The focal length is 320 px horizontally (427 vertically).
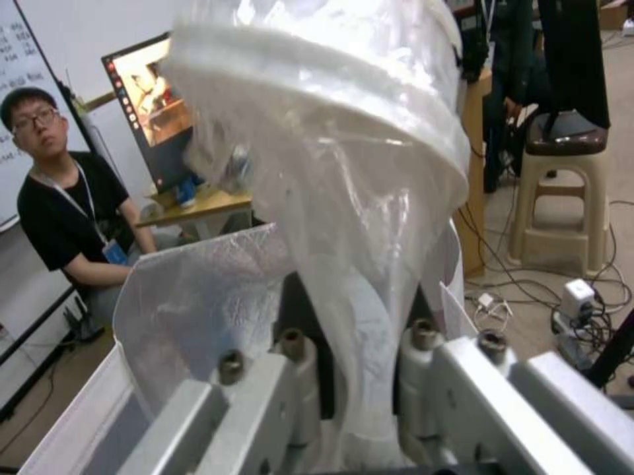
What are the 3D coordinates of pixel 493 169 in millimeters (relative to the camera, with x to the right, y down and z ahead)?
(1094, -333, 1975)

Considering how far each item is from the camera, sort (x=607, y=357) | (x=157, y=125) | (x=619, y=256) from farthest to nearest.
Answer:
(x=619, y=256) > (x=157, y=125) > (x=607, y=357)

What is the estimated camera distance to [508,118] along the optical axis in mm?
1834

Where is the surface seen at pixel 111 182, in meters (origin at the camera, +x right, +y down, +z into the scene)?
(-1.047, -0.225, 1.613)

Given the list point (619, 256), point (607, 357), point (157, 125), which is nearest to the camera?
point (607, 357)

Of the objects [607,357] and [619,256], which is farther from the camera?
[619,256]

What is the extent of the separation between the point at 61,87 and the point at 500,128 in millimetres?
2831

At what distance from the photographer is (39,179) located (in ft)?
4.485

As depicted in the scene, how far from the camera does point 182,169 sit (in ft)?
3.867

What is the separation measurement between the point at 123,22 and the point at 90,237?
6.280 ft

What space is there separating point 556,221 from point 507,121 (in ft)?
1.705

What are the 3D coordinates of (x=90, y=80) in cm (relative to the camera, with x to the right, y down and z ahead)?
(-170.9, -91.4, 238.6)

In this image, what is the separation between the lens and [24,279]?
2.036 metres

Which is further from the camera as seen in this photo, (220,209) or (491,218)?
(491,218)

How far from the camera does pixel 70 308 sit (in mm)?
2256

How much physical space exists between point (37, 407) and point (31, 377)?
0.857 feet

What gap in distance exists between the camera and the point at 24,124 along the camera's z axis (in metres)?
1.270

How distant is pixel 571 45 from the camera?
4.007ft

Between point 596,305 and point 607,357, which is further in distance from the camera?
point 596,305

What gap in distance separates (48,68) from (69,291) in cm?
113.6

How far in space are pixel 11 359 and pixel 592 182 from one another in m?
3.174

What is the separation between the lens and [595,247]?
1401mm

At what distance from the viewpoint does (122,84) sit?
102.0cm
